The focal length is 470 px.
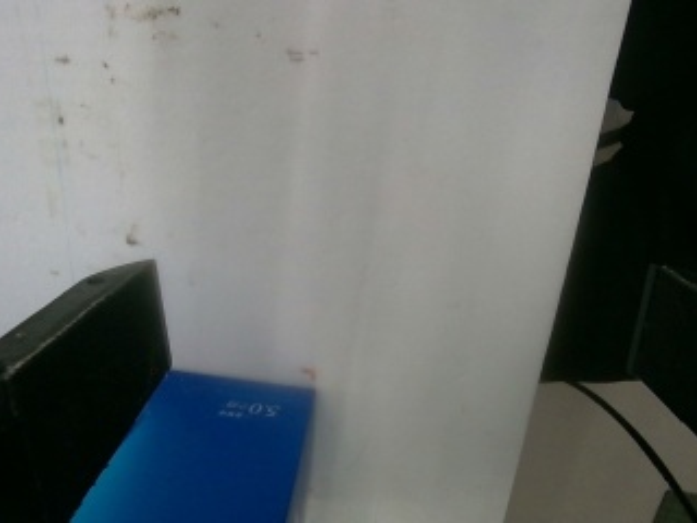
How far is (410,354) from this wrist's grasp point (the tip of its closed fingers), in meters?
0.191

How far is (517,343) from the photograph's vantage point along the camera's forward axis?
28.9cm

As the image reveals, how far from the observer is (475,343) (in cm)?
29.0

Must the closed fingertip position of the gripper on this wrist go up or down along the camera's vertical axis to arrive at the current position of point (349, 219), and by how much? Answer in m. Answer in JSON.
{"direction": "up", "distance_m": 0.032}

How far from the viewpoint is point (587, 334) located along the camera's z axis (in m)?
0.381

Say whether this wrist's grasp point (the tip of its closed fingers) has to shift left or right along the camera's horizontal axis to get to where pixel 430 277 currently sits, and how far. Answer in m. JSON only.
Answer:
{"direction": "right", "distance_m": 0.038}

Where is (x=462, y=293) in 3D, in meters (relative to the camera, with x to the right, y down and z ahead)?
(0.068, 0.019, 0.280)

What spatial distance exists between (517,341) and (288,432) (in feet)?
0.480

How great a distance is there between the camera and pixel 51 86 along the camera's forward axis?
0.259 metres

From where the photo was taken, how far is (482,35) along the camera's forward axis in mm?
236

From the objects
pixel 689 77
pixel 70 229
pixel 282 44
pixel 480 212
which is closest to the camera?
pixel 282 44

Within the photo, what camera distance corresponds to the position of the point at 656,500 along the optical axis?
100.4cm

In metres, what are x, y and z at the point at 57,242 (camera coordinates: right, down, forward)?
(-0.178, -0.011, 0.288)

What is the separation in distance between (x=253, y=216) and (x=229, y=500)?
5.80 inches

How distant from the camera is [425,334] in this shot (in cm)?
29.0

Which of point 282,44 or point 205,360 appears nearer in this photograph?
point 282,44

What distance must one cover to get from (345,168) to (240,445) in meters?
0.159

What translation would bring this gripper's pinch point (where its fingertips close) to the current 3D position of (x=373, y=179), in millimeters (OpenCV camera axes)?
(4, -53, 149)

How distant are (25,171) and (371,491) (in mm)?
303

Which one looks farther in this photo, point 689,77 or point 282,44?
point 689,77

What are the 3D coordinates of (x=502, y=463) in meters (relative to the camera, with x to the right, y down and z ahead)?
(0.104, 0.136, 0.318)

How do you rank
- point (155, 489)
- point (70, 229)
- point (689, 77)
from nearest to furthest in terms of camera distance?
point (155, 489) < point (70, 229) < point (689, 77)

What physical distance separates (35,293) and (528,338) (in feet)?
1.016

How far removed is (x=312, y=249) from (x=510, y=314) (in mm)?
125

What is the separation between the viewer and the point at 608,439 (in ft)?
3.135

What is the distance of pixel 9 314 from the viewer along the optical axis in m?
0.307

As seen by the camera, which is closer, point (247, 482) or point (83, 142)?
point (247, 482)
